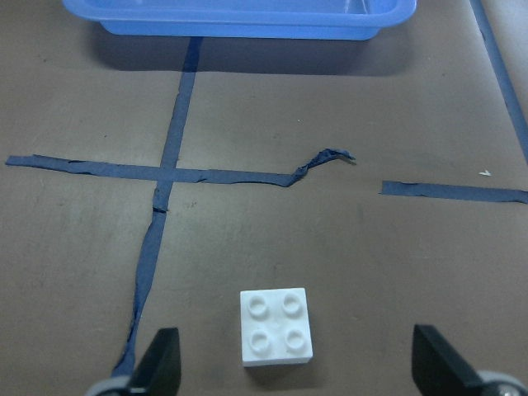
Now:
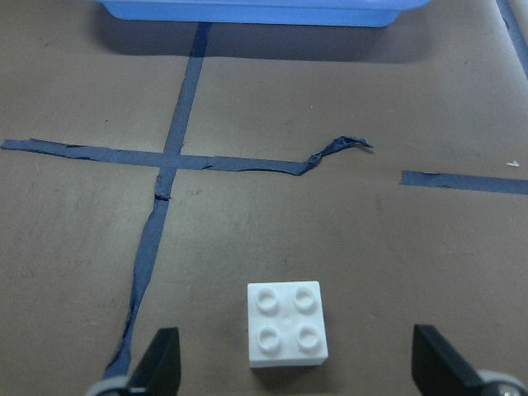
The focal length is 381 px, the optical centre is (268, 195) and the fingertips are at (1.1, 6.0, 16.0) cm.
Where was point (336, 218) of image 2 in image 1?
[321, 227]
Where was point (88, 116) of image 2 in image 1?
[88, 132]
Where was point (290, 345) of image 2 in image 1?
[279, 347]
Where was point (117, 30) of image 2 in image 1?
[112, 45]
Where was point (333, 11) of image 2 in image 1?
[318, 28]
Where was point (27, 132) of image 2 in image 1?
[30, 148]
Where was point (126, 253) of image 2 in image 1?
[128, 263]
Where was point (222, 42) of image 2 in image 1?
[213, 57]
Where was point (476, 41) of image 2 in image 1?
[454, 53]
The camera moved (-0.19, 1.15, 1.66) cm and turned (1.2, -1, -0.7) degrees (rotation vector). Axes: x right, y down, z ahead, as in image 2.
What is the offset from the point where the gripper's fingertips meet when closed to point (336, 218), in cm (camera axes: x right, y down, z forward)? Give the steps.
In image 1: (321, 227)
Lens distortion: small
Corrected for the turn = (321, 227) rotated by (-1.2, 1, 0.7) degrees = (327, 236)
Parallax in y = 236 - 218 = 18 px
Pixels from centre = 236 - 195 = 41 px
Depth = (focal length * move down - pixels from centre * move ahead) / parallax = (381 * 1.15 - 41 * 1.66) / 18 = (438.15 - 68.06) / 18 = 370.09 / 18 = 20.6 cm
Right of the camera = (x - centre x) * depth / focal length = (336 - 268) * 20.6 / 381 = 3.7 cm
Down from the camera = (y - centre y) * depth / focal length = (218 - 195) * 20.6 / 381 = 1.2 cm
Offset = (right, down, depth) - fingertips = (3.7, 1.2, 20.6) - (1.1, 6.0, 16.0) = (2.6, -4.8, 4.6) cm
Between the fingers? no
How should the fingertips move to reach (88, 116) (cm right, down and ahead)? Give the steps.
In image 1: (88, 132)
Lens distortion: small
Corrected for the turn = (88, 132) rotated by (-1.2, 1, 0.7) degrees = (97, 139)
Parallax in y = 139 - 116 = 23 px
Pixels from centre = 139 - 195 = -56 px
Depth = (focal length * move down - pixels from centre * move ahead) / parallax = (381 * 1.15 - (-56) * 1.66) / 23 = (438.15 - (-92.96)) / 23 = 531.11 / 23 = 23.1 cm
Right of the camera = (x - centre x) * depth / focal length = (88 - 268) * 23.1 / 381 = -10.9 cm
Down from the camera = (y - centre y) * depth / focal length = (116 - 195) * 23.1 / 381 = -4.8 cm
Offset = (right, down, depth) - fingertips = (-10.9, -4.8, 23.1) - (1.1, 6.0, 16.0) = (-12.0, -10.8, 7.1) cm
Between the fingers? no
